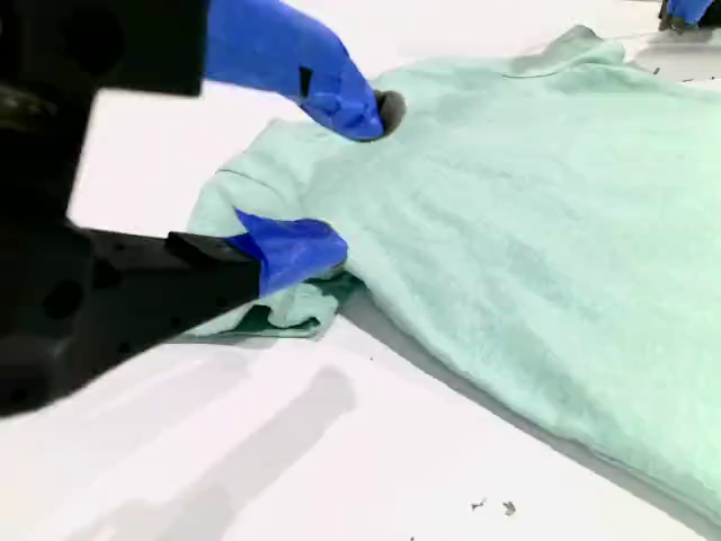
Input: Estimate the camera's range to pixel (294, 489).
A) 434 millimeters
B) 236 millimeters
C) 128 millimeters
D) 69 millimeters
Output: C) 128 millimeters
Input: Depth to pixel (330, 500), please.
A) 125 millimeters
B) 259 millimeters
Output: A) 125 millimeters
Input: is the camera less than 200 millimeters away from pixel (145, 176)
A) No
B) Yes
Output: A) No
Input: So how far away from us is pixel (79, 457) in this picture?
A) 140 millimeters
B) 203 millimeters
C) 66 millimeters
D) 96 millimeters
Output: A) 140 millimeters
